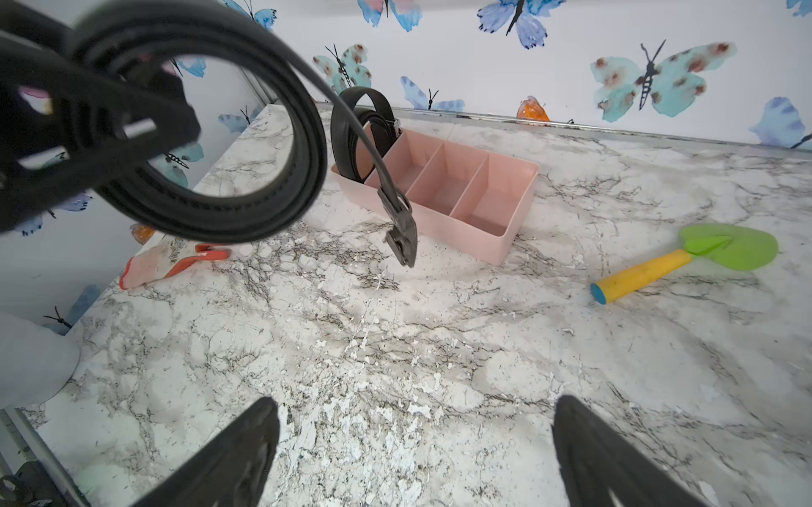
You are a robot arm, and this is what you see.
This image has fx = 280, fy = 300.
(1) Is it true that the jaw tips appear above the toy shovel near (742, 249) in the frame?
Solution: no
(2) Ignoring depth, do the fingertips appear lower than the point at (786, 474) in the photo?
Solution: no
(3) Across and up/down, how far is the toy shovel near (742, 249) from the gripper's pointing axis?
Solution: right: 356 millimetres / down: 45 millimetres
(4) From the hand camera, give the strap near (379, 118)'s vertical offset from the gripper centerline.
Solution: up: 66 millimetres
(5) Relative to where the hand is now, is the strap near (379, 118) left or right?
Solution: left
